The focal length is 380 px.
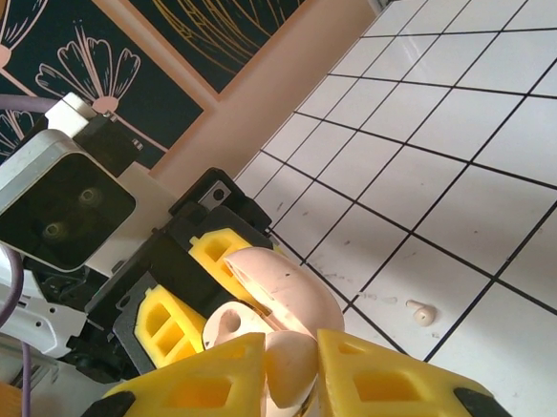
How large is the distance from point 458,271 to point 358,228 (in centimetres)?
13.5

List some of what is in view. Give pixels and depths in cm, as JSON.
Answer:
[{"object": "earbud", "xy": [290, 361], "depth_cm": 9.1}, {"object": "lid", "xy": [283, 289], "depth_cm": 11.6}]

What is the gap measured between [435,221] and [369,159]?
15.3 cm

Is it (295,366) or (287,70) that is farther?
(287,70)

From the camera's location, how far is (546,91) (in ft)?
1.30

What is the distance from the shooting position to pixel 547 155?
353 mm

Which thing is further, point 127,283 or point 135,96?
point 135,96

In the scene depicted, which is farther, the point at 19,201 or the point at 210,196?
the point at 210,196

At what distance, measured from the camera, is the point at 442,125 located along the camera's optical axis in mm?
463

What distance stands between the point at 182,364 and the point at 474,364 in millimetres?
294

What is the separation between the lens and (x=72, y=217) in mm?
149

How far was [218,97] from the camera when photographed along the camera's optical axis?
2.444 ft

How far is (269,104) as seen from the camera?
0.79m

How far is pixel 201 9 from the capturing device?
0.68 meters

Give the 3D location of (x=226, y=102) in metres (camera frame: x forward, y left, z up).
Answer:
(0.755, 0.103, 0.211)

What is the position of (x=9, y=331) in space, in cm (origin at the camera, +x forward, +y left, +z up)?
(39.2, 28.1, -12.9)

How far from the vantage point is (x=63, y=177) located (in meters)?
0.14

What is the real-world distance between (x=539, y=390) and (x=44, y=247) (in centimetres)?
31.5
